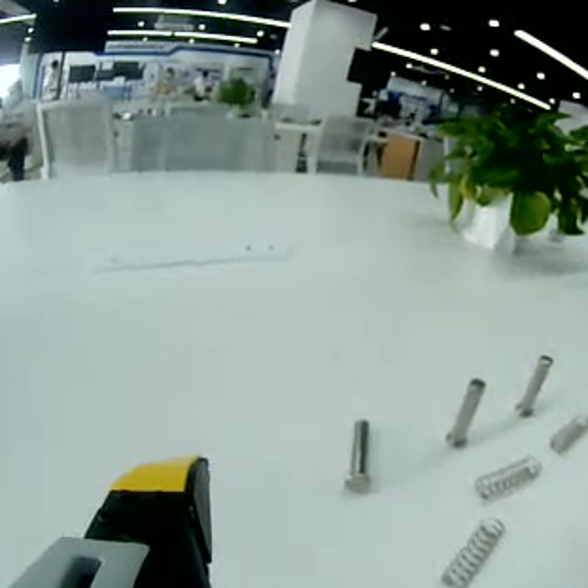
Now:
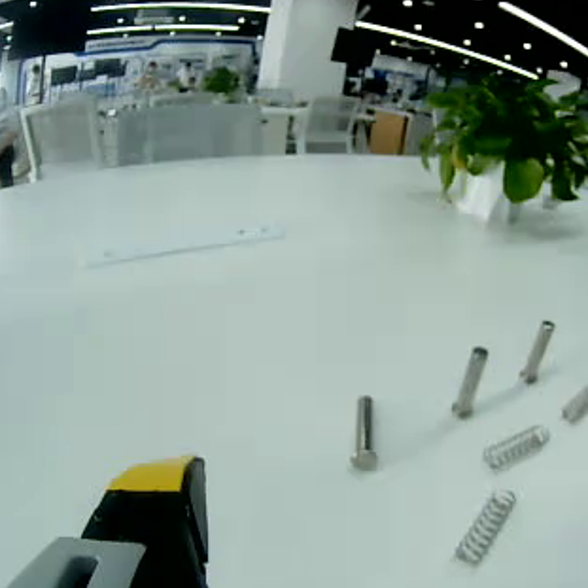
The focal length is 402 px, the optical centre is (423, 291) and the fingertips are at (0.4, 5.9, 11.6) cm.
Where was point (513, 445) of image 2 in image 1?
[504, 476]
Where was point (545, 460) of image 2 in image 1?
[536, 492]
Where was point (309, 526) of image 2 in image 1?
[301, 544]
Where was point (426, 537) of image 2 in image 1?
[415, 563]
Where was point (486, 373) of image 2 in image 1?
[482, 404]
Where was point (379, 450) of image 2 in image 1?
[373, 474]
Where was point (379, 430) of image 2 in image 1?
[374, 454]
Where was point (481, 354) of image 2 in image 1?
[478, 386]
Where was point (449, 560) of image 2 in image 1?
[435, 585]
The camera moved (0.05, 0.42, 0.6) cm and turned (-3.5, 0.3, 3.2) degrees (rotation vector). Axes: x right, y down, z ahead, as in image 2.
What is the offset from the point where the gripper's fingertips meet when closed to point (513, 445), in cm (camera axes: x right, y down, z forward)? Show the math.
Match in image 1: (504, 476)
Lens distortion: too large to triangulate
Depth by eye ≈ 25.9 cm
Right of the camera ≈ 6.2 cm
Down from the camera ≈ 10.7 cm
From the fingertips = (right, down, depth) - fingertips = (6.2, 10.7, 25.9) - (0.4, 5.9, 11.6) = (5.8, 4.8, 14.3) cm
If I closed now, would that point be between the fingertips? no
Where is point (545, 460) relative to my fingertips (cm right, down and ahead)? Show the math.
Match in image 1: (536, 492)
Lens distortion: too large to triangulate
Depth by eye ≈ 25.8 cm
Right of the camera ≈ 8.6 cm
Down from the camera ≈ 12.0 cm
From the fingertips = (right, down, depth) - fingertips = (8.6, 12.0, 25.8) - (0.4, 5.9, 11.6) = (8.2, 6.1, 14.2) cm
If I closed now, would that point be between the fingertips? no
